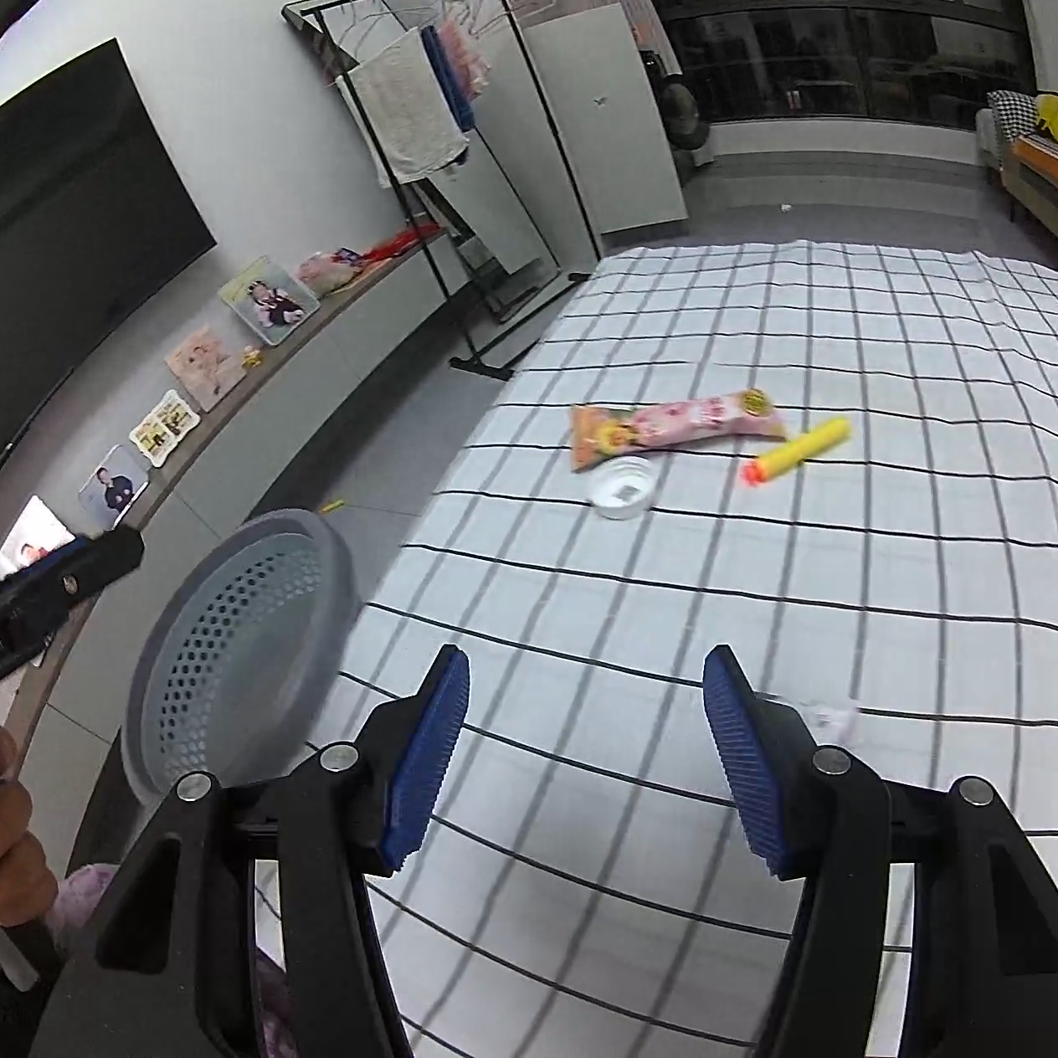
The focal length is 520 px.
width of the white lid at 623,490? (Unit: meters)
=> Looks like 0.041 meters.
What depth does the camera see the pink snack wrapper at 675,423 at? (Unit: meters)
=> 0.290 meters from the camera.
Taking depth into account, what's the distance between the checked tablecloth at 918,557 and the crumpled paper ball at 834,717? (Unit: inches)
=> Roughly 3.6 inches.
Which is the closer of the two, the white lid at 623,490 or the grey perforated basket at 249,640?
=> The white lid, I think.
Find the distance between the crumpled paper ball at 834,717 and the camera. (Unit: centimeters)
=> Somewhere near 18.1 centimeters.
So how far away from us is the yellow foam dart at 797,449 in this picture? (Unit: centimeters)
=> It's about 26.6 centimeters away.
